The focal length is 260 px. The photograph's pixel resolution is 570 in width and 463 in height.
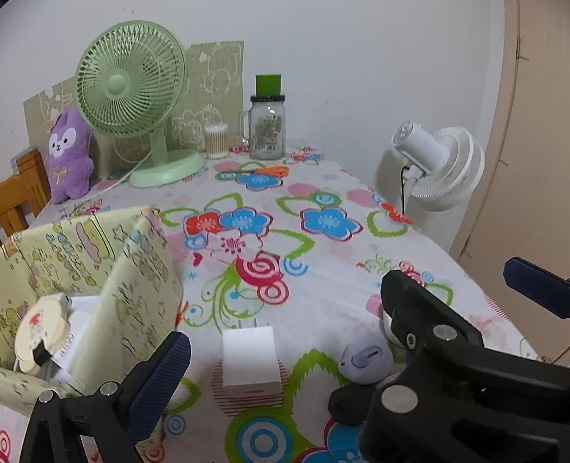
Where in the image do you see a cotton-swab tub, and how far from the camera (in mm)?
(216,140), 544 mm

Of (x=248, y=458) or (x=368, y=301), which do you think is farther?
(x=368, y=301)

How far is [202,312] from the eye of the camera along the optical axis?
217mm

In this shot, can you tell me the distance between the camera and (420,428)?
33mm

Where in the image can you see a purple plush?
[69,154]

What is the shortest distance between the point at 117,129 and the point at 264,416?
46.7cm

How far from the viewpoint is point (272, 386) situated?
0.15 meters

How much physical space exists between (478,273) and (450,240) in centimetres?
24.6

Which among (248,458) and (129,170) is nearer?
(248,458)

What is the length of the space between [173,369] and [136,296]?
6.8 cm

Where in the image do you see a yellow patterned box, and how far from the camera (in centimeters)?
(141,277), 14.5 centimeters

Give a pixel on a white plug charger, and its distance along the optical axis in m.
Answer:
(249, 359), 0.156 m

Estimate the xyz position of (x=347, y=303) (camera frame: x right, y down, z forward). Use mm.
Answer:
(57, 65, 226)

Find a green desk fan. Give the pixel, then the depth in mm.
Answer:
[132,87], 310 mm

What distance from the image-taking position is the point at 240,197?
0.40 meters

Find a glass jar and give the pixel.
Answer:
[267, 129]

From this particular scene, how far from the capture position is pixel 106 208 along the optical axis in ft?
1.27

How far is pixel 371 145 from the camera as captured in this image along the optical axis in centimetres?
76.4

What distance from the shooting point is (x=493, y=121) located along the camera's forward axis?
795 mm

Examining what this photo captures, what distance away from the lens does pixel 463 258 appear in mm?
1117

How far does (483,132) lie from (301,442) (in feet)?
4.17

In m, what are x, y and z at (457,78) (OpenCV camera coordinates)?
(0.616, -0.589, 0.678)

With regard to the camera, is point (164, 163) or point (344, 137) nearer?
point (164, 163)
